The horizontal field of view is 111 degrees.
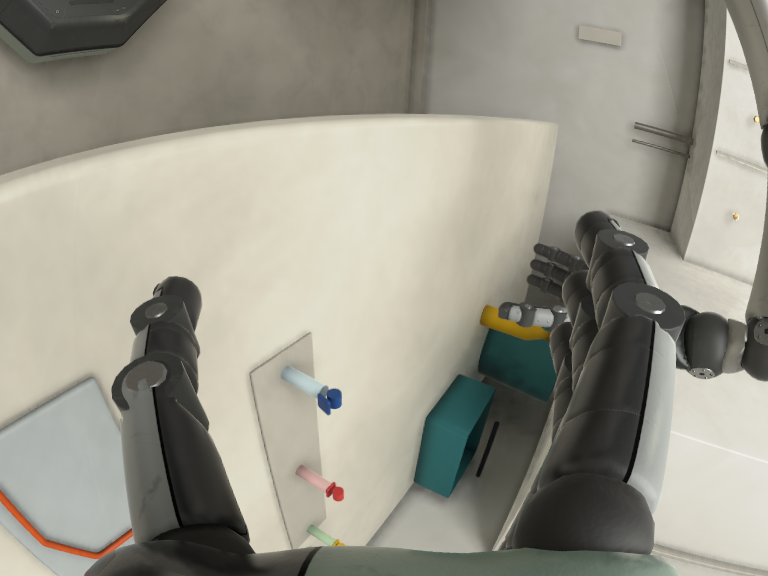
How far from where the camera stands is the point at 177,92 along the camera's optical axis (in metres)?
1.03

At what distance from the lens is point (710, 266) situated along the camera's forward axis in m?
1.27

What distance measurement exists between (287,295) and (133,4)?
820mm

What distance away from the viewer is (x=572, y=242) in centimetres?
205.7

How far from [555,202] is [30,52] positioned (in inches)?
90.74

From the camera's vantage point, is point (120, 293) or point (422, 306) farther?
point (422, 306)

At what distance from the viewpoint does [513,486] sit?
3.938ft

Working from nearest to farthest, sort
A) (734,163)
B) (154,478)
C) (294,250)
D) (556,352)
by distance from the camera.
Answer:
1. (154,478)
2. (556,352)
3. (294,250)
4. (734,163)

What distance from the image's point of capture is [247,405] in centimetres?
40.4

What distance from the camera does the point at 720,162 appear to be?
1.11 metres

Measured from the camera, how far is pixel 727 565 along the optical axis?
51.2 cm

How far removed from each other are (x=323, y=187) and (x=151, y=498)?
384mm

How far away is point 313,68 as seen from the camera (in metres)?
1.49

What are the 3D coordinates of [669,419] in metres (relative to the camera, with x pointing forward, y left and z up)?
(0.047, -0.044, -0.020)

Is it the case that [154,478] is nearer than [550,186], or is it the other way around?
[154,478]

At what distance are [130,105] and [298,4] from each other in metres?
0.81

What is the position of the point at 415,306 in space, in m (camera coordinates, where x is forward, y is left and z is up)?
(0.734, -0.059, -0.034)

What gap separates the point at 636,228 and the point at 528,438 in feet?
3.79

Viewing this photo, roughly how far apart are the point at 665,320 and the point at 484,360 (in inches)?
56.56

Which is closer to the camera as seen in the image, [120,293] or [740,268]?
[120,293]

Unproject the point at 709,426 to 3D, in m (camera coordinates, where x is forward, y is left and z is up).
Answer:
(0.539, -0.615, -0.262)

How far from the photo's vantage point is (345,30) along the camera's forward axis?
5.100 ft

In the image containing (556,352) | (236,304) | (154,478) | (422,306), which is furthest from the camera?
(422,306)
